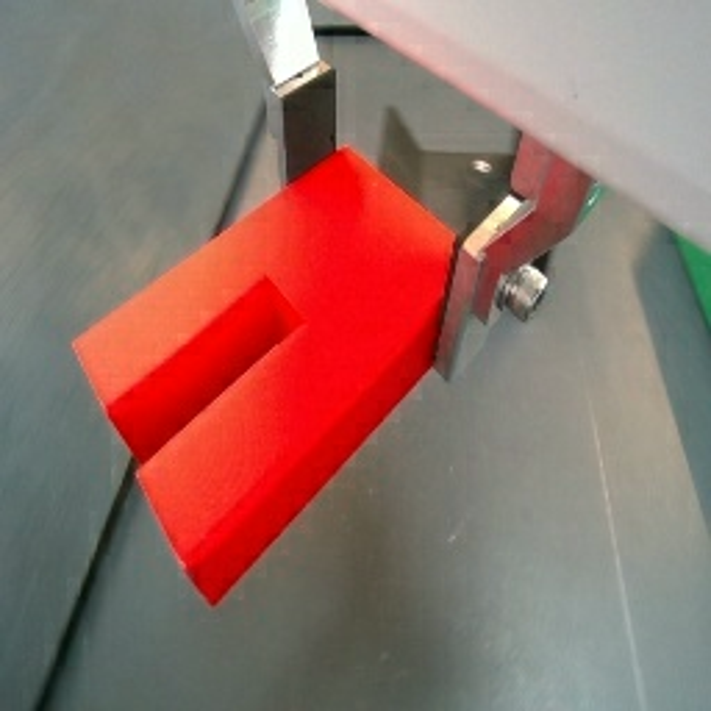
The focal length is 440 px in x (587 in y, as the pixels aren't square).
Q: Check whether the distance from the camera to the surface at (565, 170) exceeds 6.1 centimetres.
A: yes
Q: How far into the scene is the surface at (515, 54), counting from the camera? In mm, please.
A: I'd estimate 64 millimetres.
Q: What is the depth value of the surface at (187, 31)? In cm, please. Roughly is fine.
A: Roughly 36 centimetres.
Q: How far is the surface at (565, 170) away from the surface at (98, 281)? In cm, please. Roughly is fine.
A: roughly 25 centimetres
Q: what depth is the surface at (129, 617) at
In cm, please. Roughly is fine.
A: It's 21 centimetres away.
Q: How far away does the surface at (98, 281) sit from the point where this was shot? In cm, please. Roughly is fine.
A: 25 centimetres.
